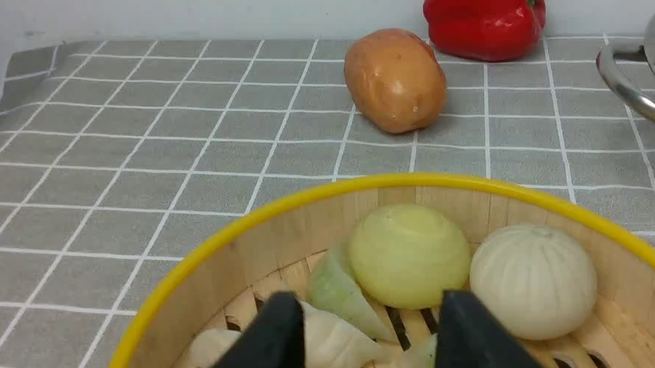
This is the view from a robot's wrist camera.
Point (182, 142) lies at a distance from the steamer @ (628, 277) of about 27.4 centimeters.
Between the steamer @ (628, 277) and point (282, 126), the one that comes first in depth is the steamer @ (628, 277).
Of the two, point (535, 149) and point (535, 230), the one nearest the camera is point (535, 230).
Straight-line distance, point (575, 149) to point (535, 149): 2.3 centimeters.
From the viewpoint of this photo, point (575, 149) is 39.2 centimeters away.
Measured point to point, point (282, 126) and point (535, 230) are 20.2 centimeters apart.
